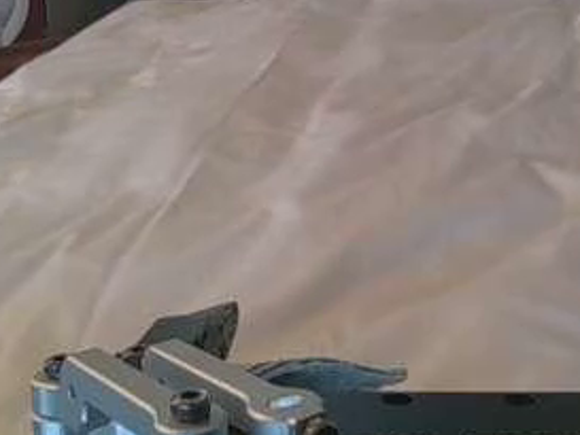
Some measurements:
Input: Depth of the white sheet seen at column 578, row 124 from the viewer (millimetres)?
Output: Around 688 millimetres.
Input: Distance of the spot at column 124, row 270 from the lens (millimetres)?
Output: I'd say 613 millimetres.
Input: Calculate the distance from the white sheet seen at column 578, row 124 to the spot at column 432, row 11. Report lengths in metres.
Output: Close to 0.491 metres.
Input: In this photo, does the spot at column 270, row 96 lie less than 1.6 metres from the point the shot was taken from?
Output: Yes.
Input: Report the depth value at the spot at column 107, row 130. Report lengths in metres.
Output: 0.922 metres from the camera.
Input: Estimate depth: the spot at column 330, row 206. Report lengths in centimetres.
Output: Roughly 61.2 centimetres from the viewpoint.
